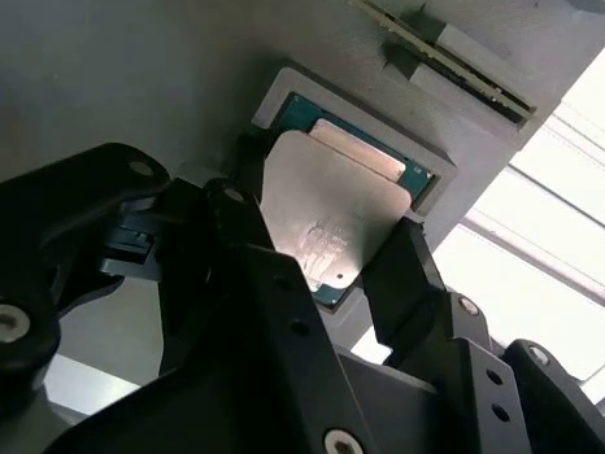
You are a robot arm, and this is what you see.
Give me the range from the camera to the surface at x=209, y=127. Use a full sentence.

The range from the camera to the surface at x=209, y=127 is 6 inches.

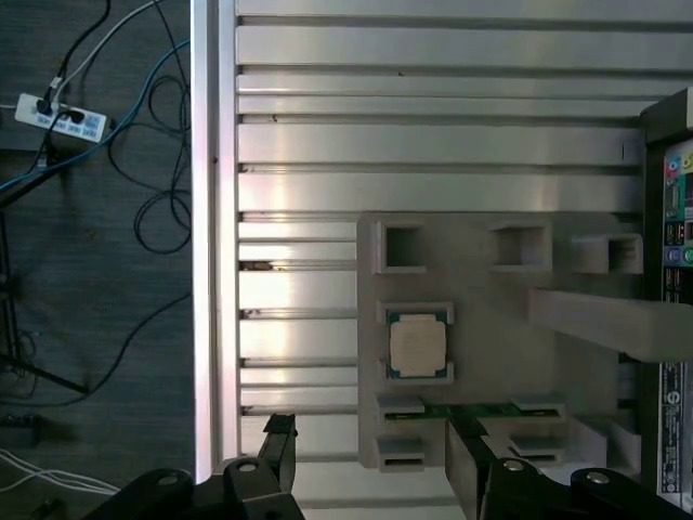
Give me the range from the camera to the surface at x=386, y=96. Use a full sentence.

The range from the camera to the surface at x=386, y=96 is 14 inches.

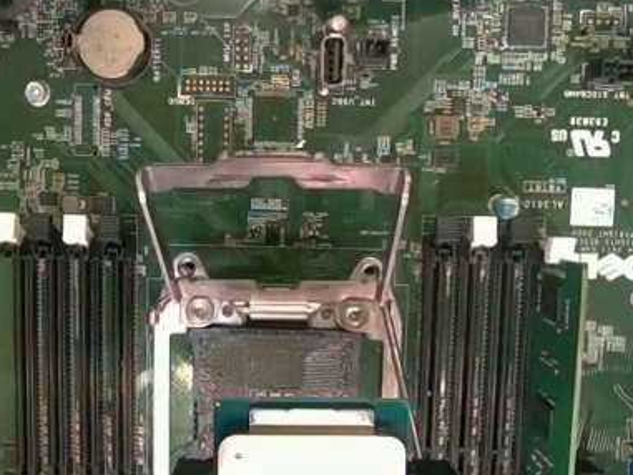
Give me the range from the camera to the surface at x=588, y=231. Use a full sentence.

The range from the camera to the surface at x=588, y=231 is 8 inches.

